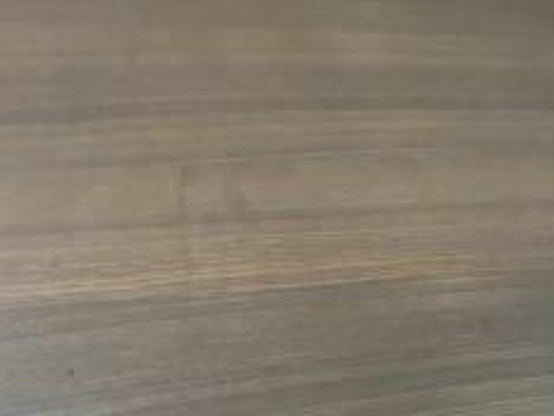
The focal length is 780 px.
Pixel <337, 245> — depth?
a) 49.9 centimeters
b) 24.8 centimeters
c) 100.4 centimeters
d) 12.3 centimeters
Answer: a
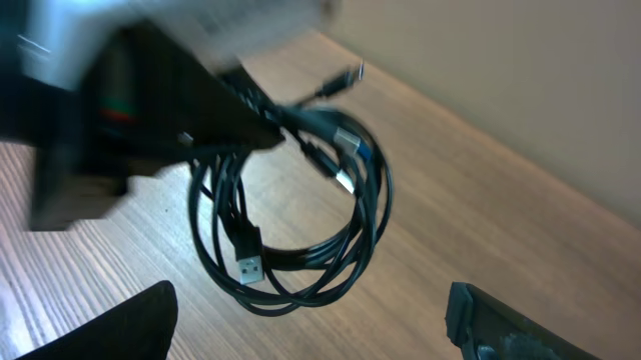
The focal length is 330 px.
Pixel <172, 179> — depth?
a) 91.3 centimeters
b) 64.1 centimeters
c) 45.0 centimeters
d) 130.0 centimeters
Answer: c
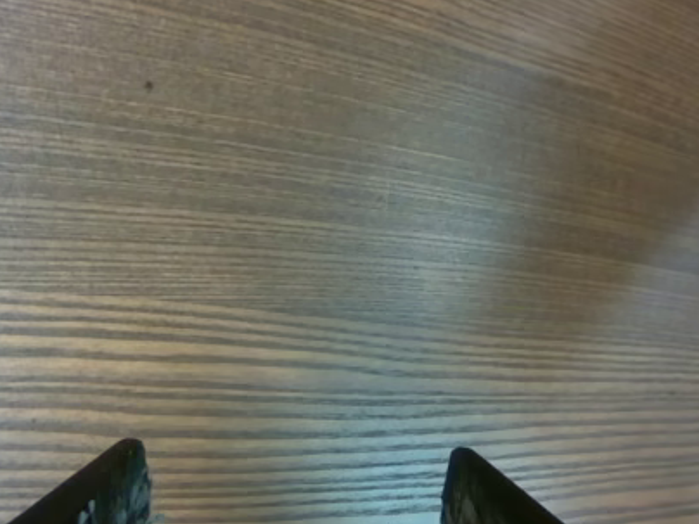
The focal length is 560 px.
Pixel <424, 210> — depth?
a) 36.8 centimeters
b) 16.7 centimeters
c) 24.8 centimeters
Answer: c
